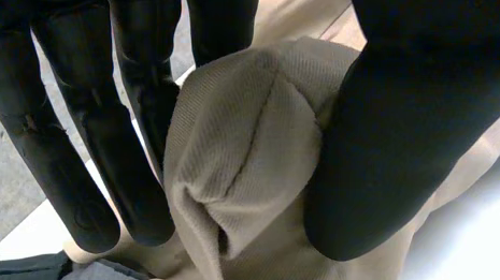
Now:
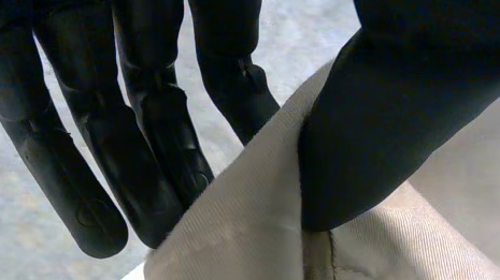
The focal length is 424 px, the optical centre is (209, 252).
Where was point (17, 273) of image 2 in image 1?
out of view
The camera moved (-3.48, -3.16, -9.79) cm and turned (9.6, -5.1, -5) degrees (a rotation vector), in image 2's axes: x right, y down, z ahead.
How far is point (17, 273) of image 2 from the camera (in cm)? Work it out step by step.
In image 1: out of view, so can't triangulate
Estimated depth ≈ 65.3 cm
